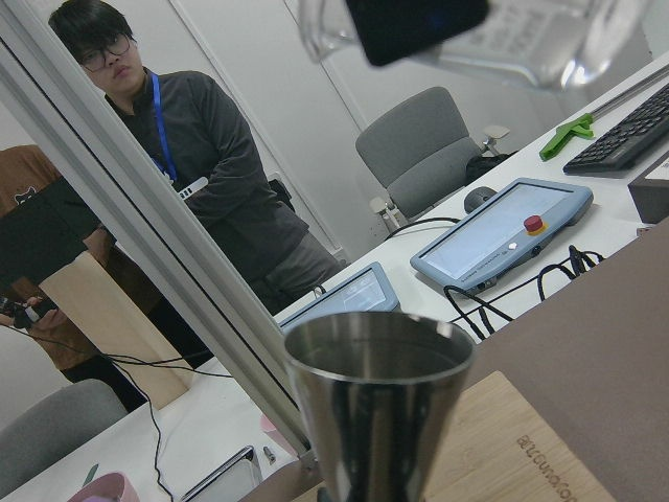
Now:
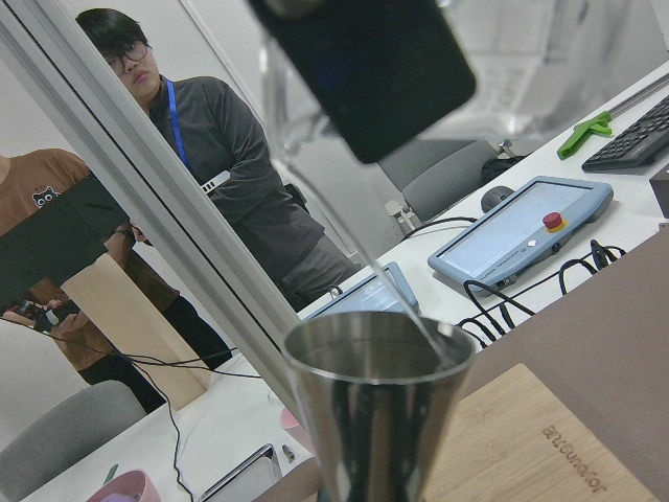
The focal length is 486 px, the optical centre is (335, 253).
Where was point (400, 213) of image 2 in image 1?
[385, 210]
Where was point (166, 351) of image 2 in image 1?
[148, 351]
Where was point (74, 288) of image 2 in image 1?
[53, 286]
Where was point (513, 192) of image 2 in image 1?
[496, 194]
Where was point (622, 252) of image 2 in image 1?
[600, 258]
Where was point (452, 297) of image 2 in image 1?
[433, 299]
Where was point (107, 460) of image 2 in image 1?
[87, 460]
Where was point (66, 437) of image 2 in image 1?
[45, 436]
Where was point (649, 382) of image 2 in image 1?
[622, 392]
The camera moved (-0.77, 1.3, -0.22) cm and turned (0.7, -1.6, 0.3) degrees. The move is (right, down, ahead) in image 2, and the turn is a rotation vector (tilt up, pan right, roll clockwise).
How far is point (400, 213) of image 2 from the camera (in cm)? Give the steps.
Match in image 1: (385, 210)
Lens distortion: small
With the camera's turn undone = (385, 210) rotated by (-0.7, 1.6, -0.3) degrees = (398, 216)
Disparity in y = 216 - 213 = 3 px, too small to triangulate
Depth ~ 195.4 cm
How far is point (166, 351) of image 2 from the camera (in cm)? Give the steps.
Match in image 1: (148, 351)
Lens distortion: small
With the camera's turn undone = (148, 351) rotated by (-0.7, 1.6, -0.3) degrees = (163, 357)
Disparity in y = 357 - 351 = 6 px, too small to triangulate
Depth ~ 113.1 cm
